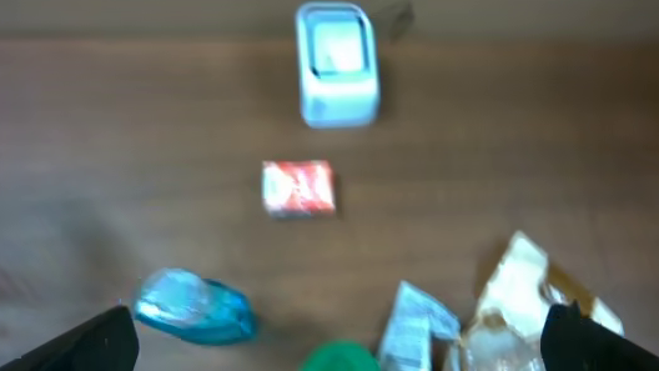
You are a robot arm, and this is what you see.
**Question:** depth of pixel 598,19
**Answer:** 62.2 cm.

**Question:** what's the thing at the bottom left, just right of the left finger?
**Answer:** It's a shiny blue object, clear-looking at one end, lying on its side.

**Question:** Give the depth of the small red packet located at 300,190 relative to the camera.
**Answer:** Around 44.4 cm.

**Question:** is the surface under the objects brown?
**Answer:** yes, it's brown

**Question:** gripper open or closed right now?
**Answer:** open

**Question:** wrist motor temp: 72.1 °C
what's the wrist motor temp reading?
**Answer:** 72.1 °C

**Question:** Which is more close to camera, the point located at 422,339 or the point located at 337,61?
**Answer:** The point located at 422,339 is closer.

